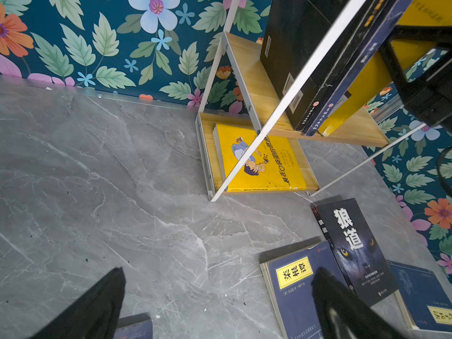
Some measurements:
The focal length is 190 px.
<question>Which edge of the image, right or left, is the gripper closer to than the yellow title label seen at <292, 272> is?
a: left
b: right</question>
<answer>a</answer>
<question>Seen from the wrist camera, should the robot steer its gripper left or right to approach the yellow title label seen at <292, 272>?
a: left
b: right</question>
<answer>b</answer>
